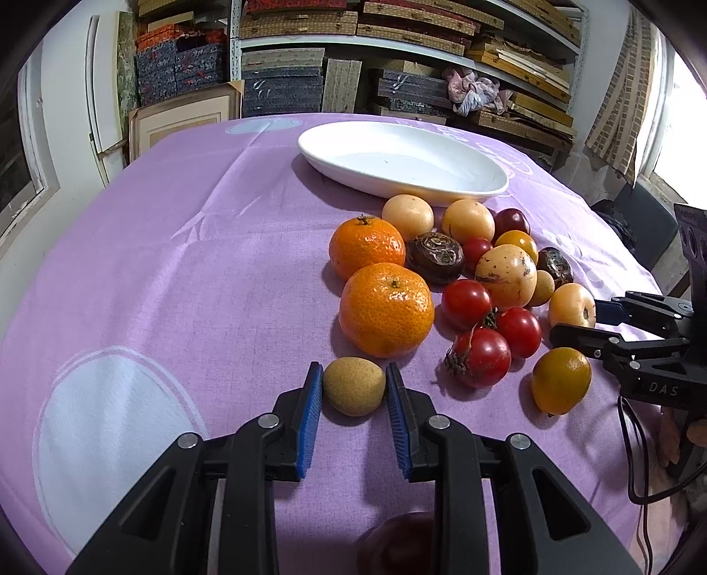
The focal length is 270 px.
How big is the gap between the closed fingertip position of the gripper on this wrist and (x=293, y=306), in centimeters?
5.7

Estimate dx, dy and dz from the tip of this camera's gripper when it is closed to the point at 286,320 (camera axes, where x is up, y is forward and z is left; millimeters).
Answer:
(24, 23, 39)

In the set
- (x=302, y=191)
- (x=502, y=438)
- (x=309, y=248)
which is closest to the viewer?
(x=502, y=438)

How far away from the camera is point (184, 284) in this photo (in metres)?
0.16

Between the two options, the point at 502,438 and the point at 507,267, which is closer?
the point at 502,438

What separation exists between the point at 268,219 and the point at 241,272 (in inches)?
2.63

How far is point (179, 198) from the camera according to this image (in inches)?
9.56

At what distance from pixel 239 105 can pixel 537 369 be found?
1.38 metres

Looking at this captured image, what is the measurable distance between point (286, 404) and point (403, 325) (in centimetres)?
5.9

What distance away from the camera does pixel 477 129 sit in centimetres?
112.3

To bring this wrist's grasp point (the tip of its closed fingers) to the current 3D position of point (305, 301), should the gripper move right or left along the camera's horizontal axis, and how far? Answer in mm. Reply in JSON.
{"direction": "left", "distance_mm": 30}

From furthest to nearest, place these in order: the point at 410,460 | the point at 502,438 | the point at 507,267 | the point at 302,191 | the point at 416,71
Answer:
the point at 416,71 → the point at 302,191 → the point at 507,267 → the point at 502,438 → the point at 410,460

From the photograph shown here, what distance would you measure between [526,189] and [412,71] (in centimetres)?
113.0

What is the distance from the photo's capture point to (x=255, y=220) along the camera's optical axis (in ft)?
0.71

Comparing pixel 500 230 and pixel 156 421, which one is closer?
pixel 156 421

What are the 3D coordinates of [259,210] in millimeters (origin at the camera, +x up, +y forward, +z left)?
(83, 227, 87)

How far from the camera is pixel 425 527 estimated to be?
6.8 cm

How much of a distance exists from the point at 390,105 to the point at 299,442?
142.8cm

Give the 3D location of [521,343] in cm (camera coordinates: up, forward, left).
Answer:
(-2.3, 13.2, -9.4)

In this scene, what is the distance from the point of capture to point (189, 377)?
0.403 ft

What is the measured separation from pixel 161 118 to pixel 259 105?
1.693 ft

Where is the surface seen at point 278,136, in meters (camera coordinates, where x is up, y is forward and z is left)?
(0.282, 0.392, 0.132)

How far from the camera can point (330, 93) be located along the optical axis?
3.411 feet

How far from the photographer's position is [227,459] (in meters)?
0.06

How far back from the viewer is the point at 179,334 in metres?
0.14

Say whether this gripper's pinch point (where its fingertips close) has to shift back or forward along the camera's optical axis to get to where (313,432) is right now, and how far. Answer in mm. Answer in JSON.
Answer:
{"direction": "back", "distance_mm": 37}

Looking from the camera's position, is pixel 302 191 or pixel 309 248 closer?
pixel 309 248
